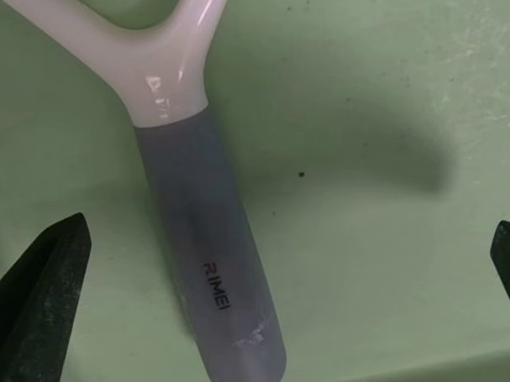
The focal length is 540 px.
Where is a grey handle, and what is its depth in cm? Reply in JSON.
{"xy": [181, 150], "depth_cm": 11.6}
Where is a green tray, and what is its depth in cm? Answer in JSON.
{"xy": [383, 65], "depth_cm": 12.2}
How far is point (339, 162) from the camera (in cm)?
13.5
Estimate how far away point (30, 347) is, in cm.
8.8
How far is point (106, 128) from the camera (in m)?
0.128
